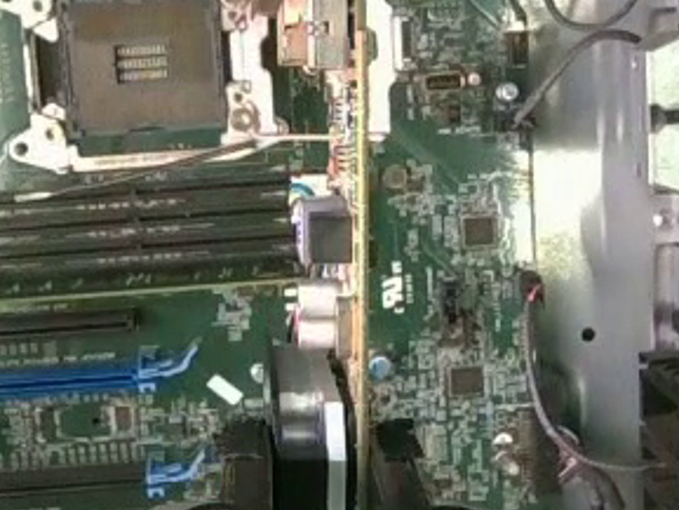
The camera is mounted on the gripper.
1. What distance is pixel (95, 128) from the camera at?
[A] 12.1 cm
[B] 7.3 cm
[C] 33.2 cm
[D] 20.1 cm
[C]
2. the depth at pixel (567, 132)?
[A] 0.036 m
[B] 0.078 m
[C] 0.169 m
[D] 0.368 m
[D]
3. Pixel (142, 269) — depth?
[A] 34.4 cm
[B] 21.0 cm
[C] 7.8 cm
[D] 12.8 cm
[A]
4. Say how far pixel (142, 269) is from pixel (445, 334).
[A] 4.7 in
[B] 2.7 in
[A]
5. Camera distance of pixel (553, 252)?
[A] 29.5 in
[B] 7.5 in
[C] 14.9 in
[C]
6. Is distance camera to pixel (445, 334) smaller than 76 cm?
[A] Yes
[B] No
[A]
